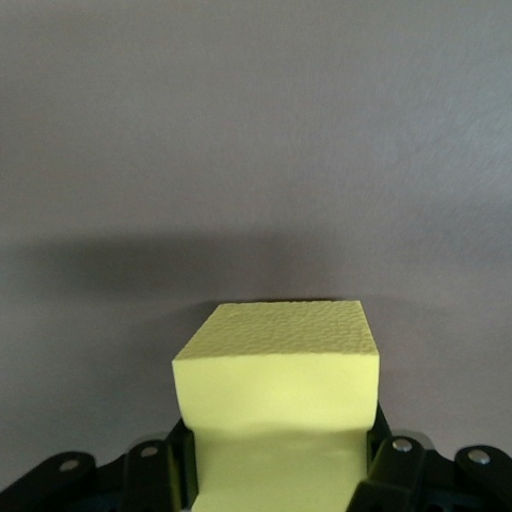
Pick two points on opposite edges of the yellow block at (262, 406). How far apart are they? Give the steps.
Actual span: about 5.7 cm
Endpoints: (179, 406), (376, 406)
Apparent span = 376 - 179 = 197 px
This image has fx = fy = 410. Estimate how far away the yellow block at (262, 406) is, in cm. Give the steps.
Distance from the camera = focal length * actual span / apparent span = 410 * 5.7 / 197 = 11.9 cm
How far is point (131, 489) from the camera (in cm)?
9.3
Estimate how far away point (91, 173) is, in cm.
19.4
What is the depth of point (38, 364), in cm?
21.0
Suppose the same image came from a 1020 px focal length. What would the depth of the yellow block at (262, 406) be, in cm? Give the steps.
Distance from the camera = focal length * actual span / apparent span = 1020 * 5.7 / 197 = 29.5 cm
